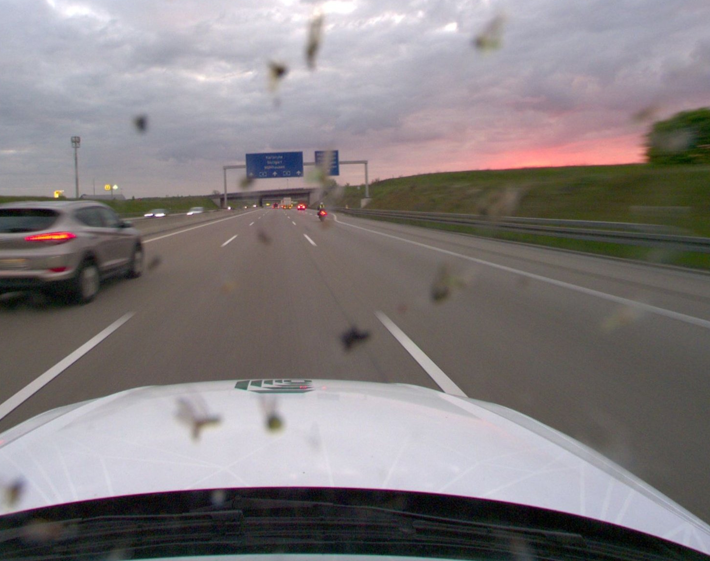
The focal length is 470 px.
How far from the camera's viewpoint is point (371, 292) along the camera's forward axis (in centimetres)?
835

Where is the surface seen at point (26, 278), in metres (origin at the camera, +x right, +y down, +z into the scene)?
(-3.95, 0.03, 5.13)

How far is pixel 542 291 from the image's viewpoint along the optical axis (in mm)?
8800

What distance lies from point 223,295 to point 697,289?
7.94 m

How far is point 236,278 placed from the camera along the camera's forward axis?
9593 mm

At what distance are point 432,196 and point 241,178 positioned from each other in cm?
3758

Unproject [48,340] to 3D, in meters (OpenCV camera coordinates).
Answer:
(-3.47, 0.71, 4.98)

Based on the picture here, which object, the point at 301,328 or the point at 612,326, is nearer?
the point at 301,328

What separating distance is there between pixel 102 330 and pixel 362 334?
10.3 ft

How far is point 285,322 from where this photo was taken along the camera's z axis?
6.16 meters

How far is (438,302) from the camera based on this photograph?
763 centimetres

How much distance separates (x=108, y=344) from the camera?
497cm

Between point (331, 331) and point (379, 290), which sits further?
point (379, 290)

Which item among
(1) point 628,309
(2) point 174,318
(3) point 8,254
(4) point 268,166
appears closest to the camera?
(3) point 8,254

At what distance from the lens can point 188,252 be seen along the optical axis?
14614 millimetres

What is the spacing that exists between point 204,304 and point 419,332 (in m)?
3.26

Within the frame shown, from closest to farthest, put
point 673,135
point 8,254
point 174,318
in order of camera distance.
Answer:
point 8,254
point 174,318
point 673,135

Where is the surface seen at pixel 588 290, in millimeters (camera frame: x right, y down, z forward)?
(3779, 84, 8930)

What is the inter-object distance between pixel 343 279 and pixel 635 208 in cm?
1466

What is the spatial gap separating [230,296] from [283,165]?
2654 inches

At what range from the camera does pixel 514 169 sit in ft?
238

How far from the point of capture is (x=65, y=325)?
561cm

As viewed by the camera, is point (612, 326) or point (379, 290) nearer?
point (612, 326)
